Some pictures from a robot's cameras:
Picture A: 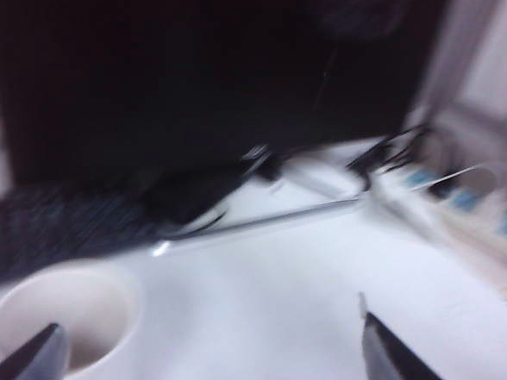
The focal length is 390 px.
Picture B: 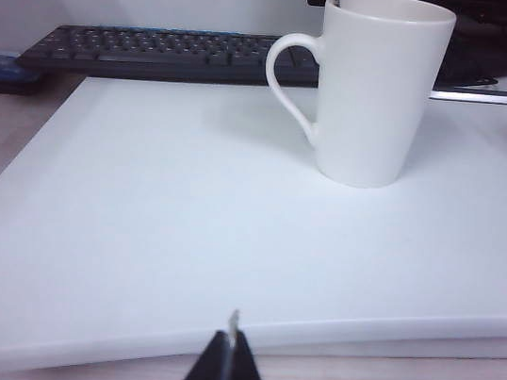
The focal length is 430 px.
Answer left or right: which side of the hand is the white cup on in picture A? Left
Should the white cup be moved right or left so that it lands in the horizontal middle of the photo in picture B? Left
